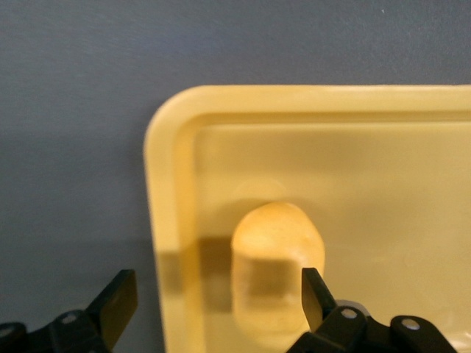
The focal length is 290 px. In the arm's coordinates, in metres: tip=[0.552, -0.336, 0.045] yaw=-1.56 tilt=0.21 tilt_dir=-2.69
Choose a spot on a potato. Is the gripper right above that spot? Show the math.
Potato: at (276, 250)
Spot straight below the gripper: (217, 248)
Gap right in the image ≈ 0.035 m
Gap up in the image ≈ 0.016 m
Image right, in the arm's axes = (cos(yaw), sin(yaw)) = (cos(-1.56), sin(-1.56)) = (0.011, -1.000)
Image up, in the arm's axes = (-sin(yaw), cos(yaw)) = (1.000, 0.011)
Move = gap right · image right + gap up · image up = 0.035 · (0.011, -1.000) + 0.016 · (1.000, 0.011) = (0.016, -0.035) m
Target = tip + move = (0.552, -0.336) + (0.016, -0.035) = (0.568, -0.371) m
Length of the move = √(0.016² + (-0.035)²) = 0.038 m
Lined up (within 0.02 m)? 0.038 ≥ 0.02, so no
